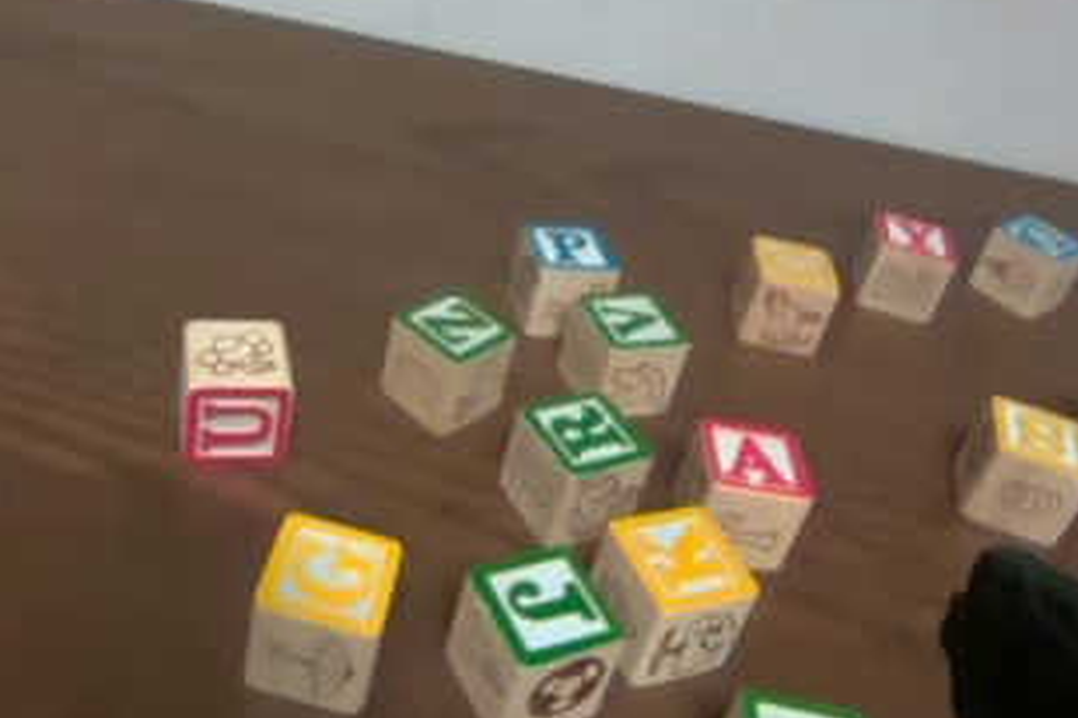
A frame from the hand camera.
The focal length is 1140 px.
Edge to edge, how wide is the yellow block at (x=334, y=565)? 3.0cm
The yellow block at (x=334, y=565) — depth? 27.1cm
